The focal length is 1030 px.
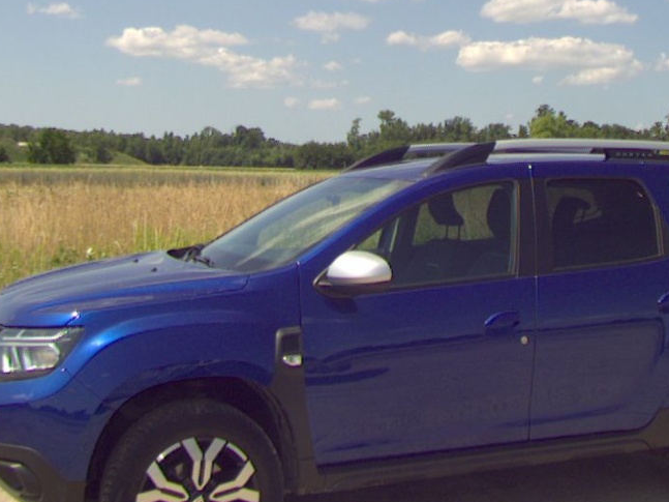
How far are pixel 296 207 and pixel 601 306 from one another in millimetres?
1470

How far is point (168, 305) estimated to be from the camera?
390 cm

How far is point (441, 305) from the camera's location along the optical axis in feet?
13.9

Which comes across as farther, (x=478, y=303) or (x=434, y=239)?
(x=434, y=239)

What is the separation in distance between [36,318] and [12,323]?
0.19 metres

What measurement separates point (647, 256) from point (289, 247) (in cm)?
166

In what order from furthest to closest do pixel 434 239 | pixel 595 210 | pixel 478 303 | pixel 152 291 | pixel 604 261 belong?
pixel 595 210 → pixel 434 239 → pixel 604 261 → pixel 478 303 → pixel 152 291

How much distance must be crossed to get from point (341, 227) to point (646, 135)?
180 cm

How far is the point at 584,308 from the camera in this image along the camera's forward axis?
4.48 meters

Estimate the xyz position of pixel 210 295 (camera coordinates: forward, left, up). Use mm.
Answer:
(3944, 469, -158)

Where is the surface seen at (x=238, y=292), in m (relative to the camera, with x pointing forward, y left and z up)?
(4.01, 0.37, -0.15)

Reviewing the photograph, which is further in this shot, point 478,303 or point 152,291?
point 478,303

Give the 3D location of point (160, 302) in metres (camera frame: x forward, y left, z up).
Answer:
(3.89, 0.65, -0.18)

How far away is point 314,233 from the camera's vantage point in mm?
4184

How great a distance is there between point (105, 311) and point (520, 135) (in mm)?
2037

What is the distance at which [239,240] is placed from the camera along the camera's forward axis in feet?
15.6

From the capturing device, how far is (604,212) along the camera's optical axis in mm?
6154

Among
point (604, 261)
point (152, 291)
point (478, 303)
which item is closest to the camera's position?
point (152, 291)

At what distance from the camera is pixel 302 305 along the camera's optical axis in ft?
13.4

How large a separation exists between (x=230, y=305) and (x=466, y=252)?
1718 mm

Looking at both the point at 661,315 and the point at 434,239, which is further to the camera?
the point at 434,239

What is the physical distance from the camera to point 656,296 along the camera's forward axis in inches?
181

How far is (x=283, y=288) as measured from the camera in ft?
13.4
